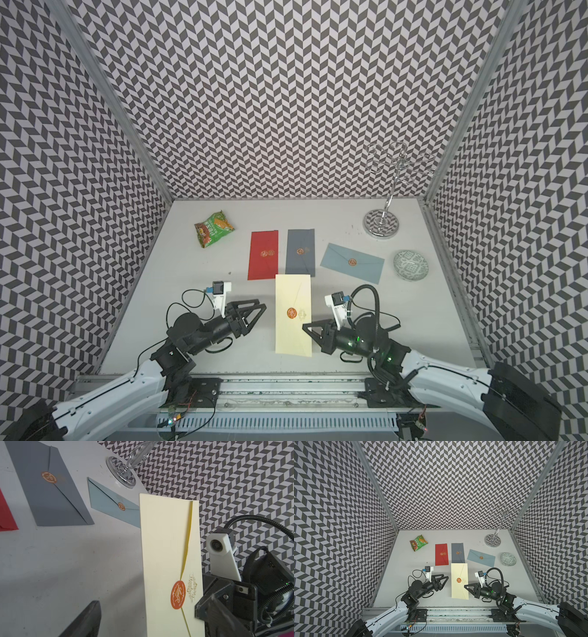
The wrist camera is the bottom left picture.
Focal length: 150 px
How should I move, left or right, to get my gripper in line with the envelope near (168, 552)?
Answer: right
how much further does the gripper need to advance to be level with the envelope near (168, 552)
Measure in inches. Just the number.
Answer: 2.7
